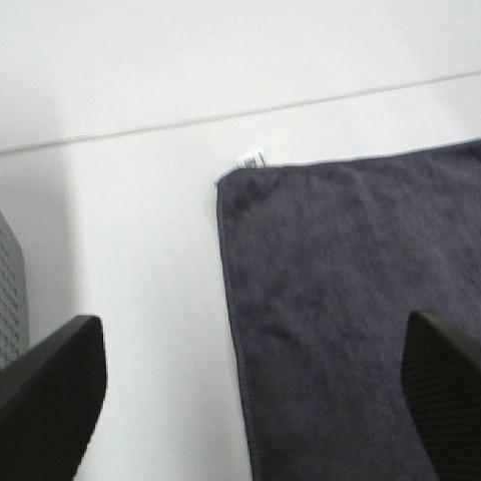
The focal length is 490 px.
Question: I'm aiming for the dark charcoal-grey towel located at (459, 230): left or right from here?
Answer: right

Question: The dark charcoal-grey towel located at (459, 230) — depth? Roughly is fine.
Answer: about 40 cm

